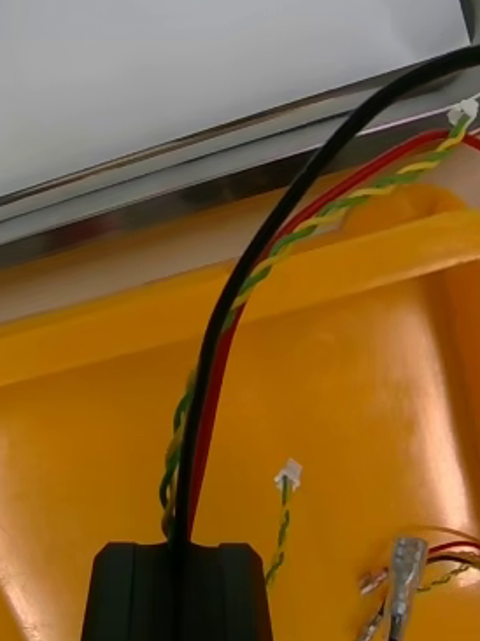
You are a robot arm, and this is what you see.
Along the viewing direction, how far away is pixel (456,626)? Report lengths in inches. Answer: 13.3 in.
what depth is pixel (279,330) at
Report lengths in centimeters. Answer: 28.1 cm.
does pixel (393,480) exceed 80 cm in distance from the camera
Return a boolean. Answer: False
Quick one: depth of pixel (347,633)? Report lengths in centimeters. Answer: 34.1 cm.
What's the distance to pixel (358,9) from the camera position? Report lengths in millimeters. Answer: 230 mm.
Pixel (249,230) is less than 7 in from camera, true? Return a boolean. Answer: False
